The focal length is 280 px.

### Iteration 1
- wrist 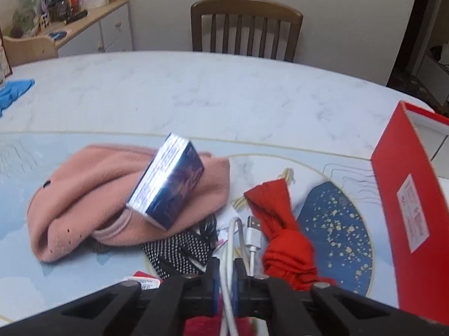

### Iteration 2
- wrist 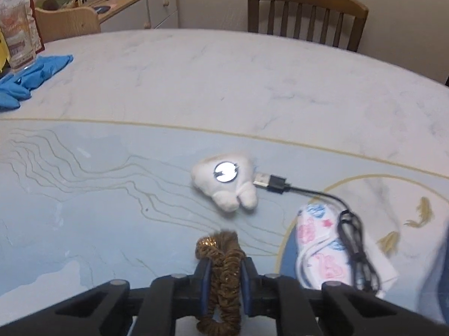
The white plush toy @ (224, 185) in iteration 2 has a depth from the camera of twenty-two centimetres.
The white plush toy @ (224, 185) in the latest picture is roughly five centimetres across.
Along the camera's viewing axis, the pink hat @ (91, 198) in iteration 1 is twenty-five centimetres out.
